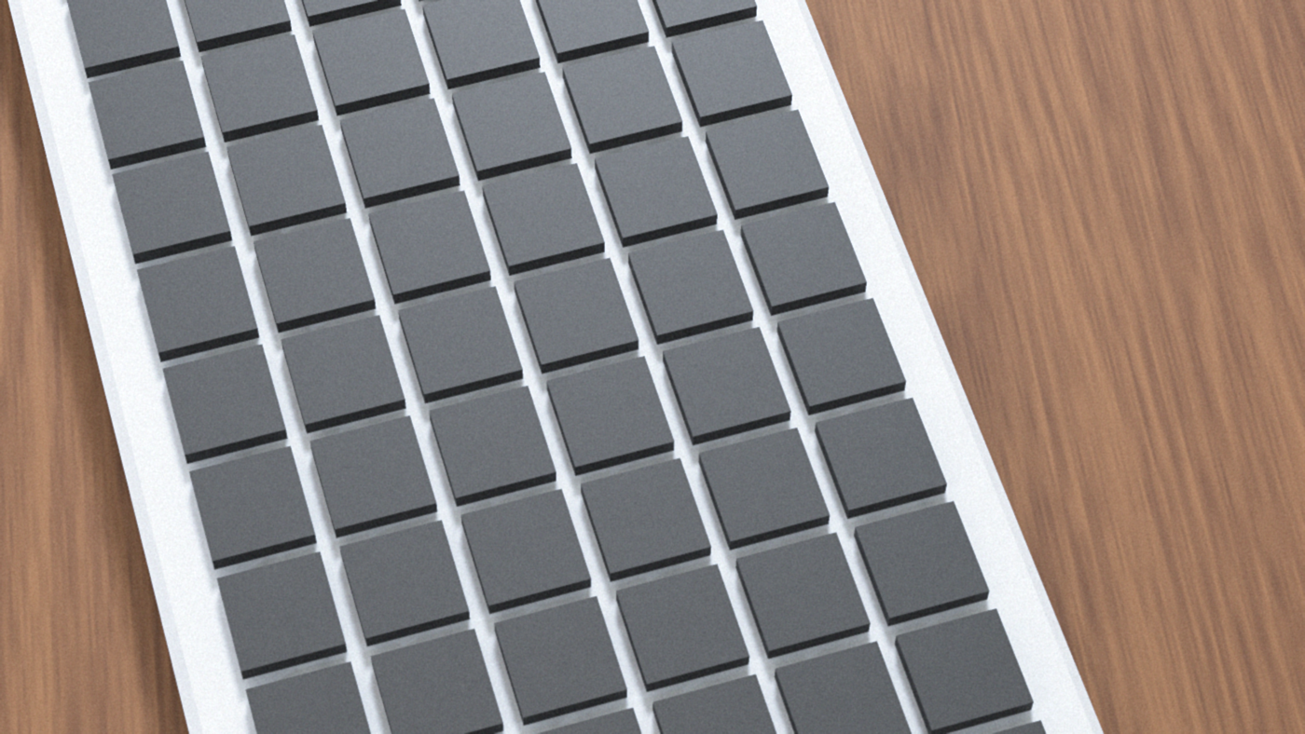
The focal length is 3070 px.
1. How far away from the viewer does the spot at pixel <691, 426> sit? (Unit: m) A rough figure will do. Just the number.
0.48
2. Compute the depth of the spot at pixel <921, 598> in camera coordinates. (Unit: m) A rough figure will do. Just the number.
0.46
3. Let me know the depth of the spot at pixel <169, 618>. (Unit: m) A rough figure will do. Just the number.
0.46
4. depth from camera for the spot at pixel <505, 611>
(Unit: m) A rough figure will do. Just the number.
0.46
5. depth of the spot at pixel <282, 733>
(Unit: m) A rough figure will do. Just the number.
0.45
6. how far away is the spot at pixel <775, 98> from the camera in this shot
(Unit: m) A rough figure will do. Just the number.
0.51
